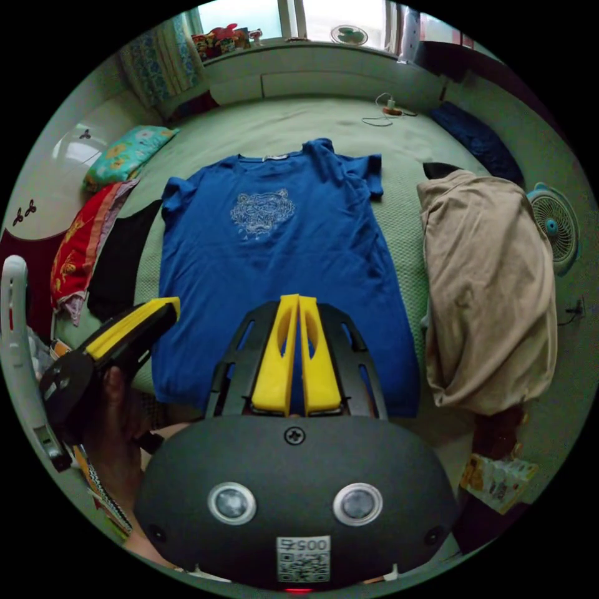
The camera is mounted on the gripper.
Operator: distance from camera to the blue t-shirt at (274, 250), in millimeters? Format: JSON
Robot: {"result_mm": 311}
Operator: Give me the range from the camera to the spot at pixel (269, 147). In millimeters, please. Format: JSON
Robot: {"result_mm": 419}
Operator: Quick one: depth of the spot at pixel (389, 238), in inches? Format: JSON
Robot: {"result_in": 11.7}
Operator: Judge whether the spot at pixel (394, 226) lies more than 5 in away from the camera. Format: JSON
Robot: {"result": true}
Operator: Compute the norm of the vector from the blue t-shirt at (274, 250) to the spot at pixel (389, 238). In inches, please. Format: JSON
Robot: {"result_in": 8.6}
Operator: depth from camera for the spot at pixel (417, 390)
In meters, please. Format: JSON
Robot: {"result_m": 0.227}
